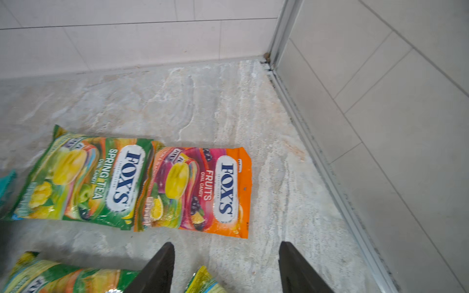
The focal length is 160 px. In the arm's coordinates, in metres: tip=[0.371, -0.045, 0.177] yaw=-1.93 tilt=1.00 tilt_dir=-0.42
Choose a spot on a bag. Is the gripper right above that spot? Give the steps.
Bag: at (85, 178)
Going straight down, the gripper lands at: (213, 257)
Offset right in the image ~ -0.183 m
Offset up in the image ~ 0.091 m
Image right, in the arm's axes = (cos(yaw), sin(yaw)) = (cos(-1.93), sin(-1.93)) = (-0.352, -0.936)
Image up, in the arm's axes = (-sin(yaw), cos(yaw)) = (0.936, -0.352)
Move = offset right * image right + offset up * image up = -0.183 * (-0.352, -0.936) + 0.091 * (0.936, -0.352) = (0.150, 0.139) m
Target = tip + move = (0.371, -0.045) + (0.150, 0.139) = (0.521, 0.094) m
Distance to move = sqrt(0.150**2 + 0.139**2) = 0.205 m
Lined up (within 0.02 m)? 0.205 >= 0.02, so no
